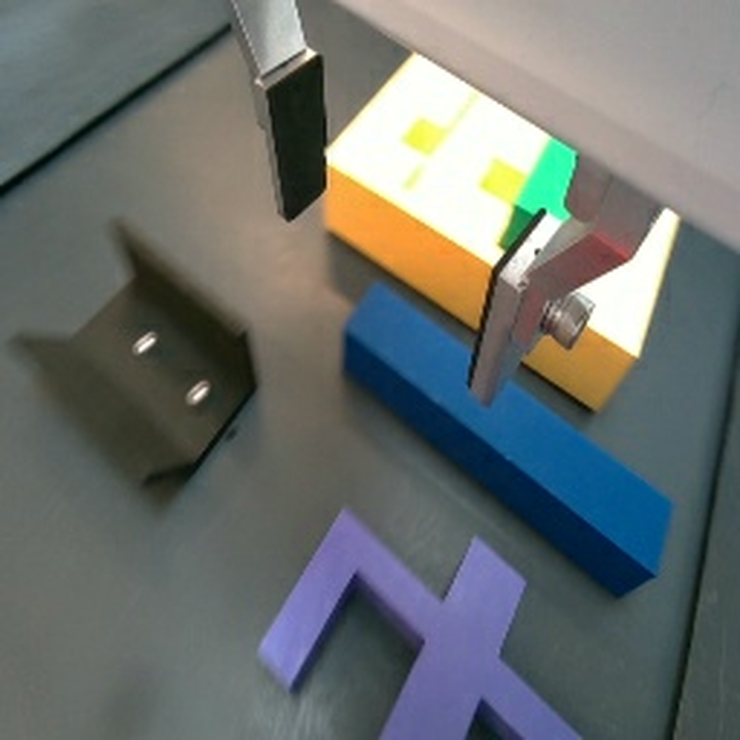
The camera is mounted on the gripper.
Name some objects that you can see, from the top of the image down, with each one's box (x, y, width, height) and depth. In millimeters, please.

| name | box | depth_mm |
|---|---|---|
| yellow box | [324, 55, 355, 355] | 323 |
| black metal bracket | [17, 223, 240, 260] | 298 |
| blue rectangular block | [344, 286, 330, 309] | 238 |
| purple plastic shape | [260, 512, 318, 228] | 210 |

